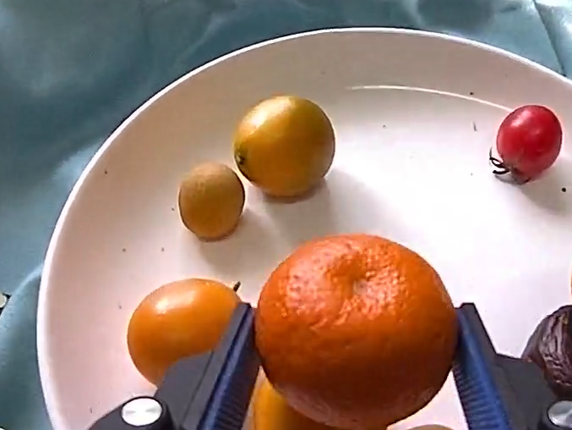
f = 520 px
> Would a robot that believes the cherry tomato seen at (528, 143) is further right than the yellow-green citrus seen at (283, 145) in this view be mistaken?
no
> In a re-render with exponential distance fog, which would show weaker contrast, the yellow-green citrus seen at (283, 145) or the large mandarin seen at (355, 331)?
the yellow-green citrus
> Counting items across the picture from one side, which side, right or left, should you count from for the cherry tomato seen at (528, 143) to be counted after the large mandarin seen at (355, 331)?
left
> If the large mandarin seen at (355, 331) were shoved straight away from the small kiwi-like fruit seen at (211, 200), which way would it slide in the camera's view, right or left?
right
